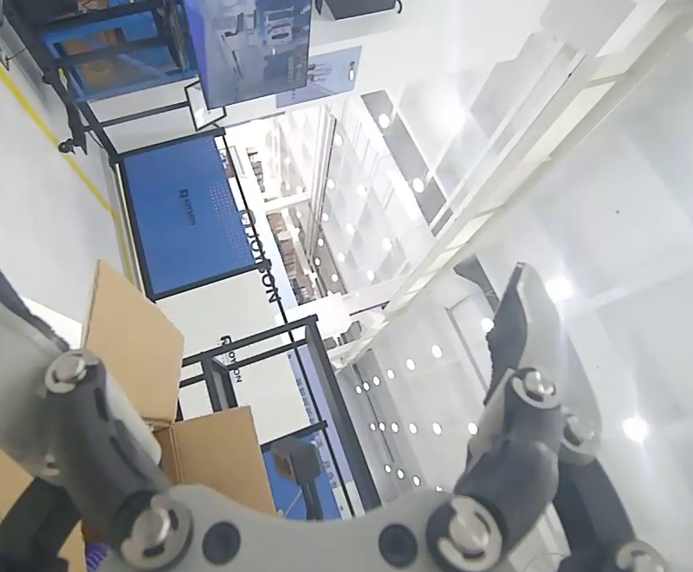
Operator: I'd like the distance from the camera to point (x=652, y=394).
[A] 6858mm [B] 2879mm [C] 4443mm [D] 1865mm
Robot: C
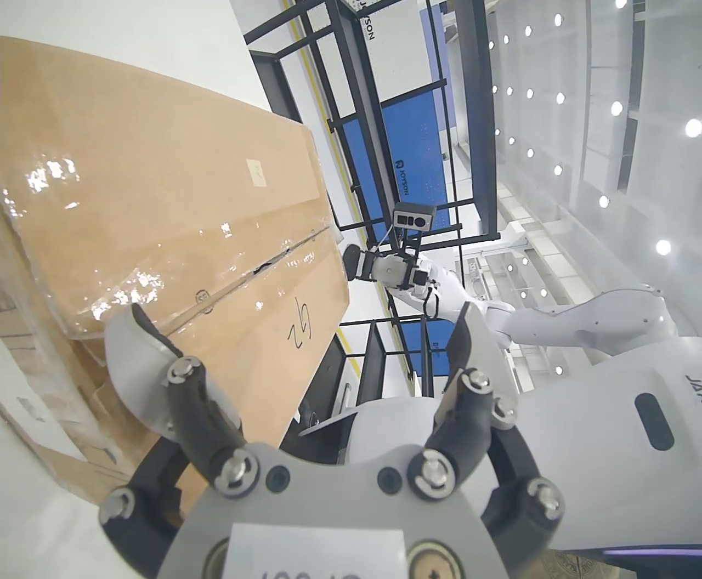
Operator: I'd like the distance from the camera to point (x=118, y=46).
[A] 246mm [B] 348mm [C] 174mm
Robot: A
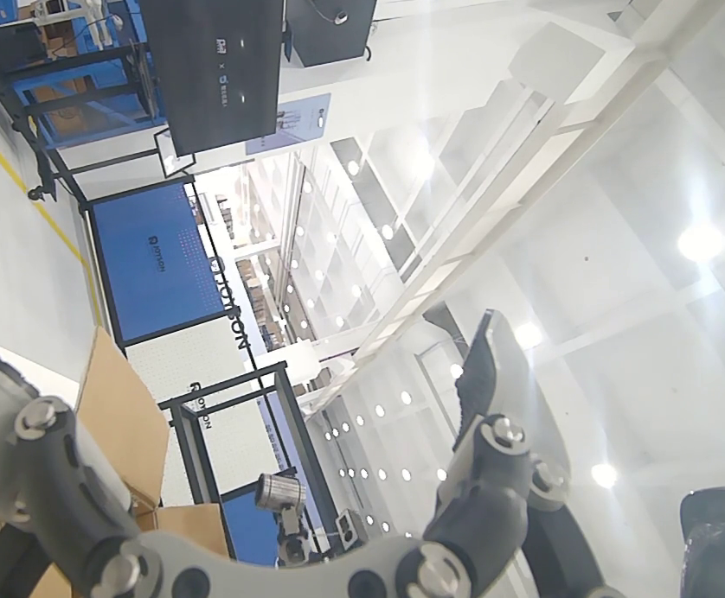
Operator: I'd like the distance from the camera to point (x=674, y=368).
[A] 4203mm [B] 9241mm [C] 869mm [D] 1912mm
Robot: A
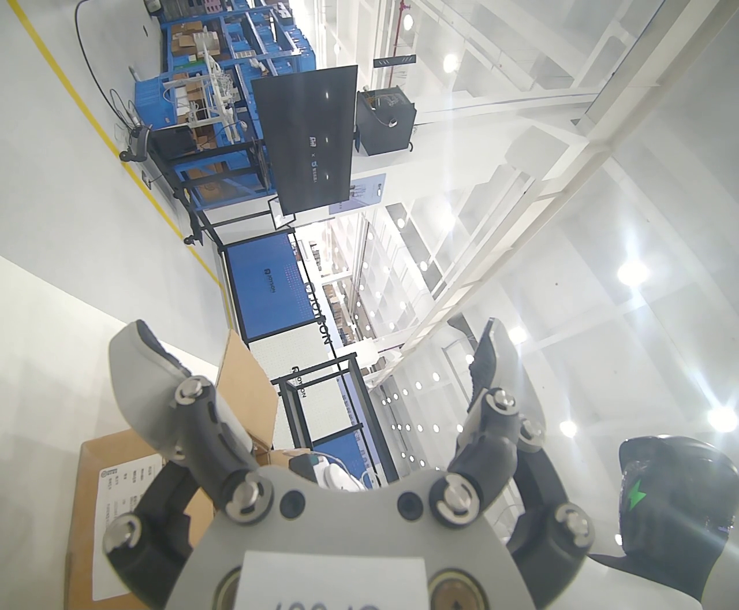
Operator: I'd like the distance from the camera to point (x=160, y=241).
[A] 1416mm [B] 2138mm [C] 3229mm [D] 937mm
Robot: B
